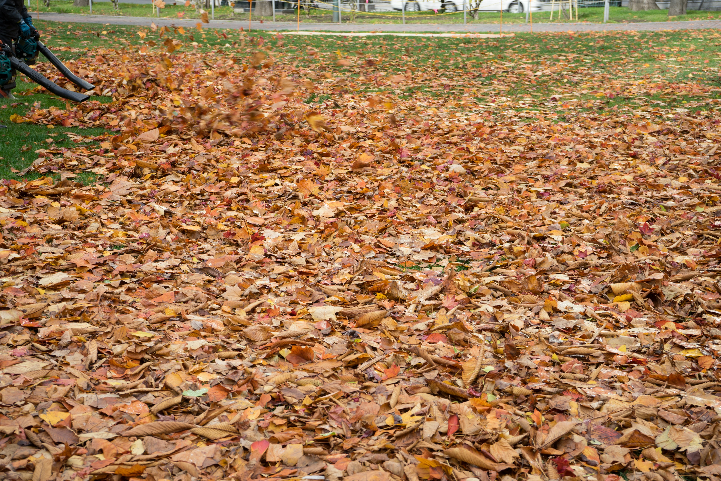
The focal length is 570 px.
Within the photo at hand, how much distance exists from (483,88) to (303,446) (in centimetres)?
973

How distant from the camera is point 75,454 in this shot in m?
2.35

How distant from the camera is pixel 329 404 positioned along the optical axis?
9.00 ft

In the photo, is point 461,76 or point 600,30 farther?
point 600,30

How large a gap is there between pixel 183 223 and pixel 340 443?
2.90 metres

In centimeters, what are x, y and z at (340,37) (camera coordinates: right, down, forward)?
(-58, -583, 1639)

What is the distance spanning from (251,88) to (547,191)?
3989mm

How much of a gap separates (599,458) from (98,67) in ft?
32.3

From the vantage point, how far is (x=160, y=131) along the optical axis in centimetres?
704

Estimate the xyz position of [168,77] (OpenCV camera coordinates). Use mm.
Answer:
(-2896, -2463, 8625)

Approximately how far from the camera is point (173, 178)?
19.3ft

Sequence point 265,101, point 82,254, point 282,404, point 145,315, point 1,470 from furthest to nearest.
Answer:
1. point 265,101
2. point 82,254
3. point 145,315
4. point 282,404
5. point 1,470

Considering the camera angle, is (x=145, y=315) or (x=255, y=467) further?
(x=145, y=315)

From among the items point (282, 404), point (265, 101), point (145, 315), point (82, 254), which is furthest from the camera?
point (265, 101)

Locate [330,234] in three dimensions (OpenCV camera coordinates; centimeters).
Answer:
(-24, -5, 473)

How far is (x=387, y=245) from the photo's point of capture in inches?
179

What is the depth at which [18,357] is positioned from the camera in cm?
292

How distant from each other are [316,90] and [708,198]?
6.69 metres

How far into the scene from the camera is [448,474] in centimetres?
234

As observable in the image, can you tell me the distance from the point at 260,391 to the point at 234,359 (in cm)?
33

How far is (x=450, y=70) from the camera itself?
1241 centimetres

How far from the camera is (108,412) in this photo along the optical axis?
2.59m

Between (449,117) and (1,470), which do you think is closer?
(1,470)
